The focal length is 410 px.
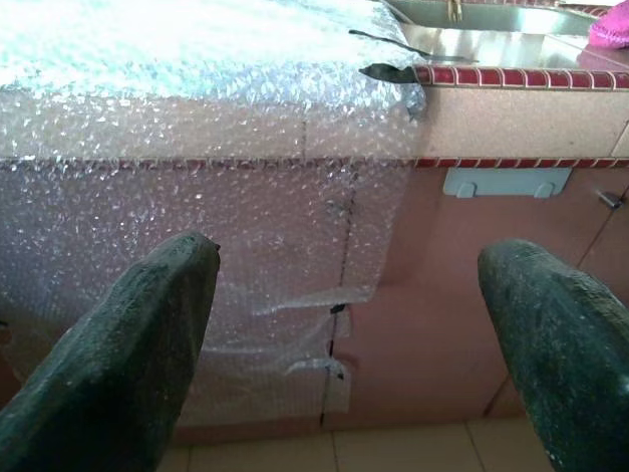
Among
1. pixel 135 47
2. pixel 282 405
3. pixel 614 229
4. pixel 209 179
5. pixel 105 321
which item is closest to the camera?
pixel 105 321

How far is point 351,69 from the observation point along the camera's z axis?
29.7 centimetres

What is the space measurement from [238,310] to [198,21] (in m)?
0.30

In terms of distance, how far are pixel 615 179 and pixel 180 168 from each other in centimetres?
50.2

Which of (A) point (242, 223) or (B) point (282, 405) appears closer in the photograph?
(A) point (242, 223)

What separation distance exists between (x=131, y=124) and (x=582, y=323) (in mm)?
290

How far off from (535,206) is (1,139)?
1.767ft

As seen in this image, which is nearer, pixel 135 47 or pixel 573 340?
pixel 573 340

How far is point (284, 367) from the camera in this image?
0.62 metres

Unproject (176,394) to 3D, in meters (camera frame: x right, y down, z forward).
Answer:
(-0.026, 0.029, 0.075)

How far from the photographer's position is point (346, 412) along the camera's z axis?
0.79 m

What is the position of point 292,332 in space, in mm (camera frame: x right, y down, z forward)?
(-30, 132, 553)

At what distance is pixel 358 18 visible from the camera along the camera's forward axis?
1.262 feet

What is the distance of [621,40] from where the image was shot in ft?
1.34

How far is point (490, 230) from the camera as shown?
0.51 metres

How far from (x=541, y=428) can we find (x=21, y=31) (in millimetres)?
362

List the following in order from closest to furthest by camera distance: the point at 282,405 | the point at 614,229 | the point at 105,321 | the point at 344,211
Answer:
the point at 105,321, the point at 344,211, the point at 614,229, the point at 282,405

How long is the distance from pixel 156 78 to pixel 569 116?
1.139 feet

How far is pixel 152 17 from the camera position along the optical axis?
0.30 m

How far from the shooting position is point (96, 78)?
0.876 ft

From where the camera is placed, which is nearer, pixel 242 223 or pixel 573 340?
pixel 573 340

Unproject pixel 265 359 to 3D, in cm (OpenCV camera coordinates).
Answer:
(-7.2, 17.9, 58.8)

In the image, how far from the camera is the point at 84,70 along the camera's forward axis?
26.7cm
